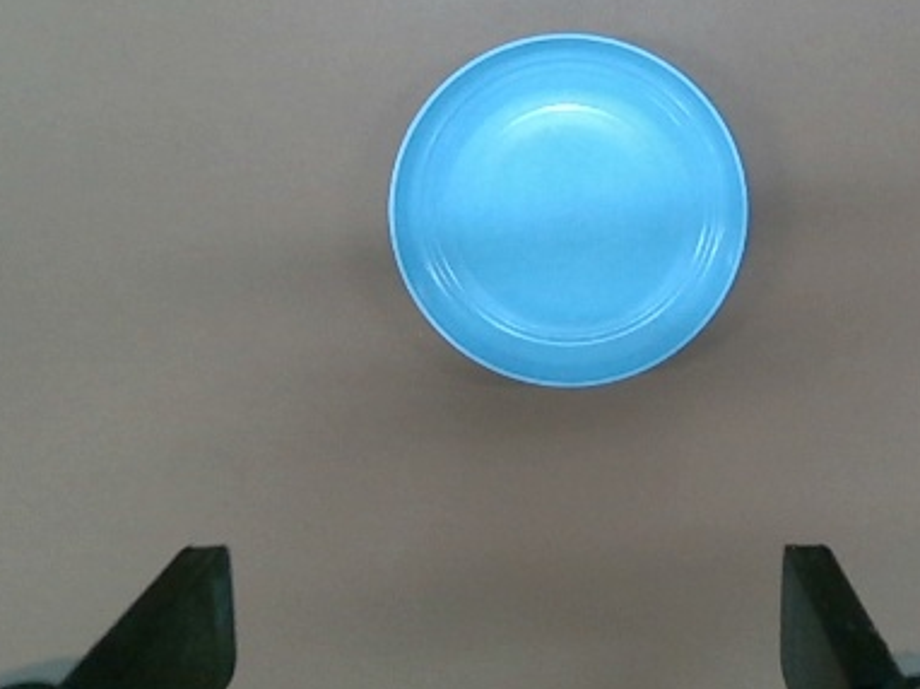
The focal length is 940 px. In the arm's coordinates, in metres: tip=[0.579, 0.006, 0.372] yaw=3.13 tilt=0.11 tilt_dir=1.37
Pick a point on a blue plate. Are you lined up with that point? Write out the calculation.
Blue plate: pixel (569, 191)
Where the gripper would land: (563, 192)
Error right in the picture ≈ 0.003 m
Error up in the picture ≈ 0.000 m
Picture right, in the arm's axes = (cos(yaw), sin(yaw)) = (cos(3.13), sin(3.13)) = (-1.000, 0.012)
Picture up, in the arm's axes = (-sin(yaw), cos(yaw)) = (-0.012, -1.000)
Move = error right × picture right + error up × picture up = 0.003 × (-1.000, 0.012) + 0.000 × (-0.012, -1.000) = (-0.003, 0.000) m
Target = tip + move = (0.579, 0.006) + (-0.003, 0.000) = (0.576, 0.006) m
Length of the move = √((-0.003)² + 0.000²) = 0.003 m
Lined up (within 0.02 m)? 0.003 < 0.02, so yes
